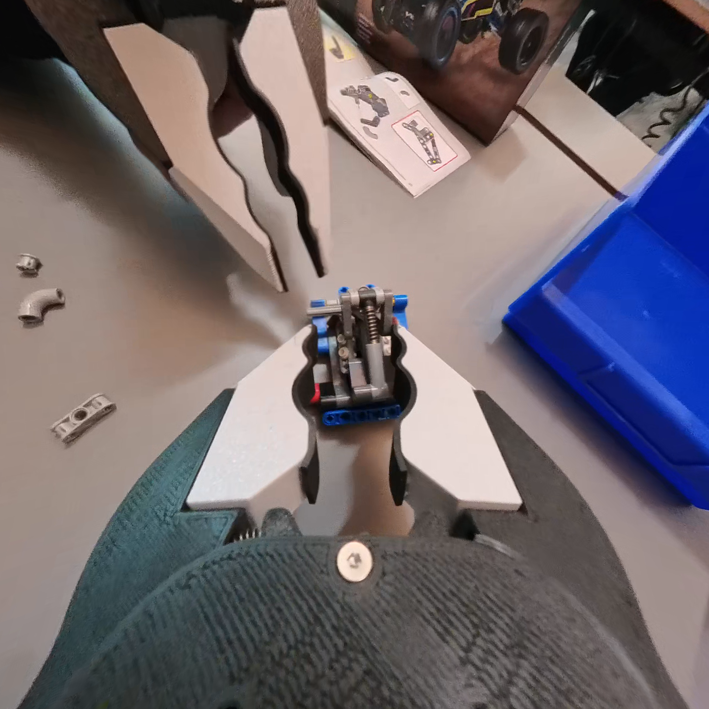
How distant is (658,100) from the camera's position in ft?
5.94

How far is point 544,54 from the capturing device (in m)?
0.25

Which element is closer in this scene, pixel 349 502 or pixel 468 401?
pixel 468 401

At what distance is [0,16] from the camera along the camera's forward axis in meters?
0.17

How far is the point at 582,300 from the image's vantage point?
0.26 metres

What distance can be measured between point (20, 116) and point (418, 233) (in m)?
0.28

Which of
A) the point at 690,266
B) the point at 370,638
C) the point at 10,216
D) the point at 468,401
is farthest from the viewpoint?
the point at 690,266

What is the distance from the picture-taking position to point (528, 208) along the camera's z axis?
294mm

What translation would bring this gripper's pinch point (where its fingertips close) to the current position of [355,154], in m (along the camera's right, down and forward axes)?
(0.001, -0.159, 0.107)

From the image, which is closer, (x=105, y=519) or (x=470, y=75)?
(x=105, y=519)

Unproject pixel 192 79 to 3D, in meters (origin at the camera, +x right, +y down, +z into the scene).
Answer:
(-0.060, -0.102, 0.111)

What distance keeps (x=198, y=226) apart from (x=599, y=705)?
0.24 meters

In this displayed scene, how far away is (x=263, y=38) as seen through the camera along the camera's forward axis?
11.7 cm

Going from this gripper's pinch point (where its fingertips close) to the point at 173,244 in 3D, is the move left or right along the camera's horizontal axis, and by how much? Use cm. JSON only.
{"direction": "left", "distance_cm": 11.3}

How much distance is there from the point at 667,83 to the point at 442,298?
68.72 inches

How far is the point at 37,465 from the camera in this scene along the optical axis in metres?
0.13

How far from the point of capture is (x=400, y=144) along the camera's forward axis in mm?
273

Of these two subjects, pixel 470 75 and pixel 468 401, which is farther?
pixel 470 75

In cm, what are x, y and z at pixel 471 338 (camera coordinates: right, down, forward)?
(8.5, -1.1, 21.7)

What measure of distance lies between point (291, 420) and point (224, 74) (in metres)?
0.16

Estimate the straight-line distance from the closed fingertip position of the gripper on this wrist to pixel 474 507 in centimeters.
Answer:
10.5

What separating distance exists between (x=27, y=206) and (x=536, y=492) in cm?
27.5

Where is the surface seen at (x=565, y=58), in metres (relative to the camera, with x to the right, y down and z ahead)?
(1.443, -2.024, 2.034)

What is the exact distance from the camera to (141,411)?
147 mm

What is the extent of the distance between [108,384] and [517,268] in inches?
11.80

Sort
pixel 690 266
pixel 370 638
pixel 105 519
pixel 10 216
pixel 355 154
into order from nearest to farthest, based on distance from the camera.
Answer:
pixel 370 638 < pixel 105 519 < pixel 10 216 < pixel 355 154 < pixel 690 266

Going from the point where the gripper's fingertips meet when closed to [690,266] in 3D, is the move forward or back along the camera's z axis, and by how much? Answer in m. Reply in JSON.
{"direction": "forward", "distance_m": 0.169}
